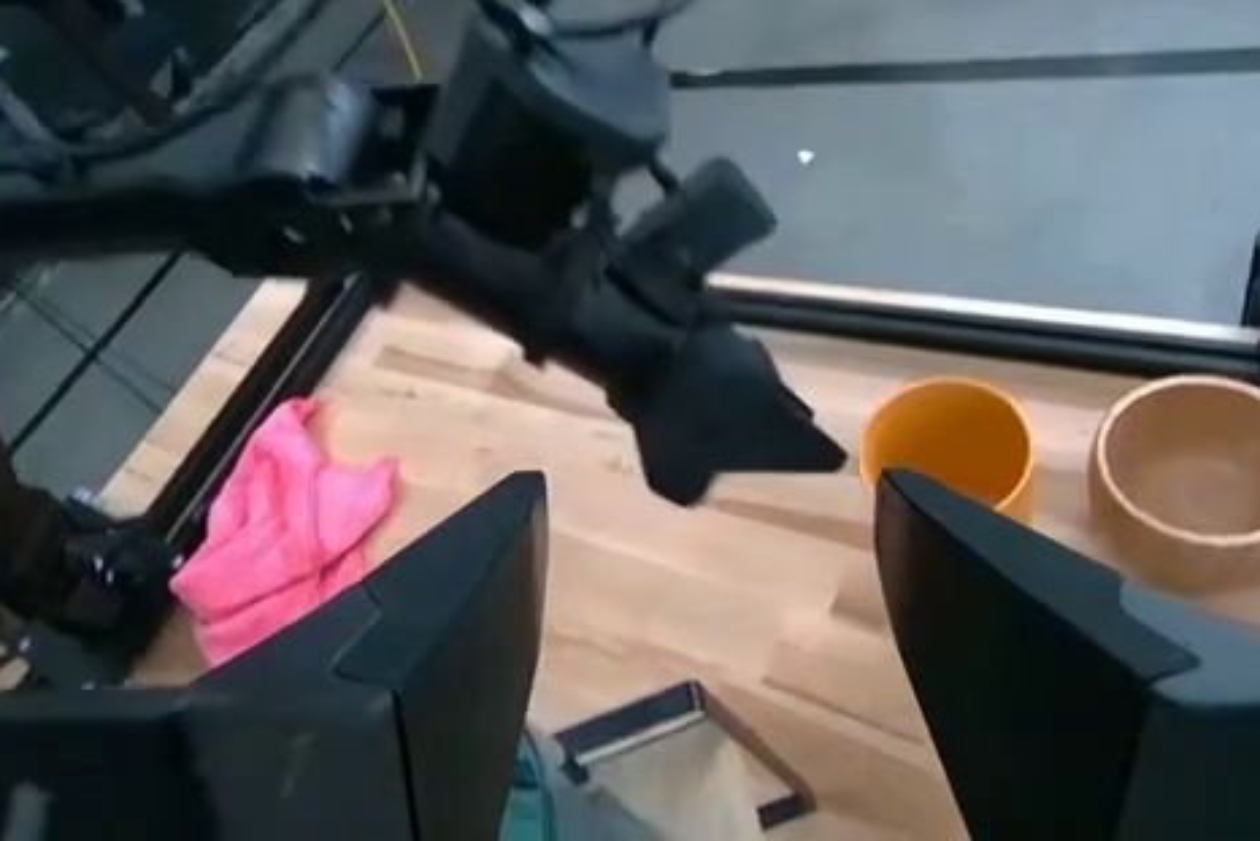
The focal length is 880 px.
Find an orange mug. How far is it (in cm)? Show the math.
Pixel: (950, 434)
Edge pixels: (868, 424), (1032, 459)
Span in pixels = √((1032 − 868)² + (459 − 424)²) = 168 px
Real span ≈ 7.9 cm
Distance from the camera = focal length × real span ÷ span in pixels = 880 × 7.9 ÷ 168 = 41.4 cm
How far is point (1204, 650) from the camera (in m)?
0.063
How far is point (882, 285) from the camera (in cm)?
173.6
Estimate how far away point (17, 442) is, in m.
2.641
